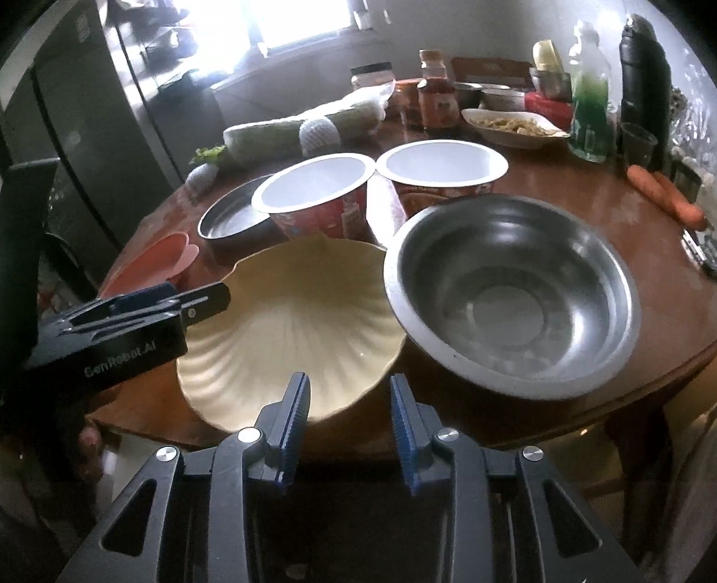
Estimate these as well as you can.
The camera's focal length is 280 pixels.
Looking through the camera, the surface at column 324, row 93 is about 116.8 cm away.
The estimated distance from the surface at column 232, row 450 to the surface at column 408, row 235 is 13.8 cm.
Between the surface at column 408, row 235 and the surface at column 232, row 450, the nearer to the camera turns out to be the surface at column 232, row 450.
